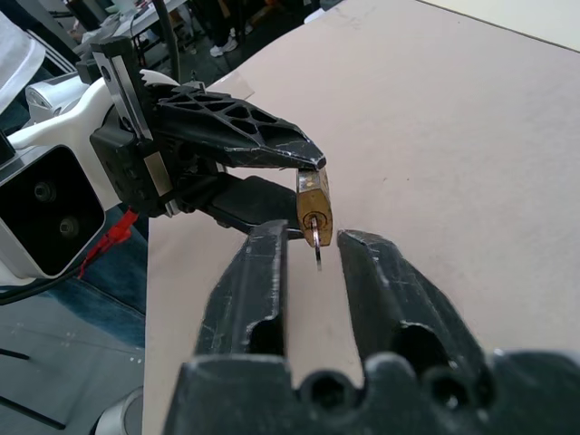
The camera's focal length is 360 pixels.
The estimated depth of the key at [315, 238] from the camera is 11.7 centimetres.
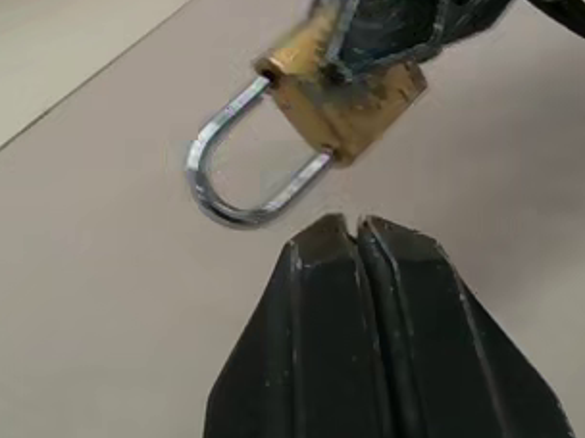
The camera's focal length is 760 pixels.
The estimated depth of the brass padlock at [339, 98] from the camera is 11.5 centimetres.
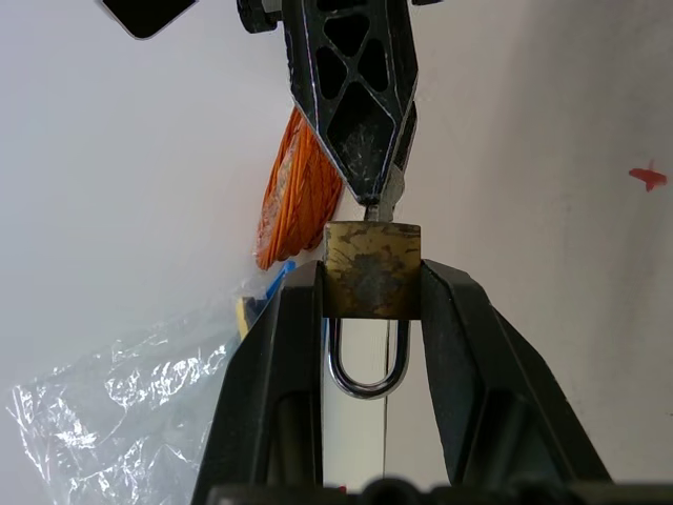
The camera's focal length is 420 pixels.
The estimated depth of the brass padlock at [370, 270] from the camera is 9.7 centimetres.
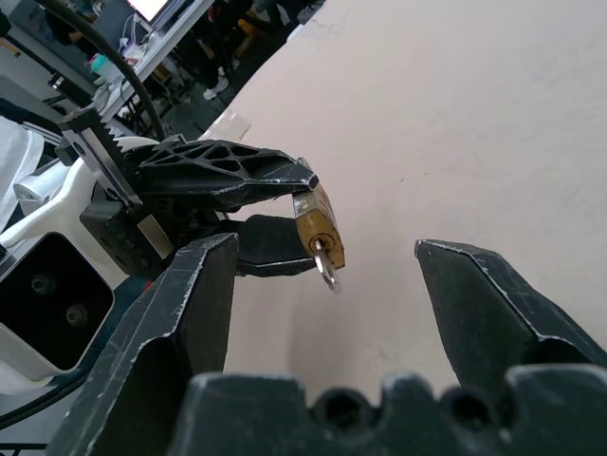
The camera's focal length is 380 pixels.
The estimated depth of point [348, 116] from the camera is 33.8 centimetres.
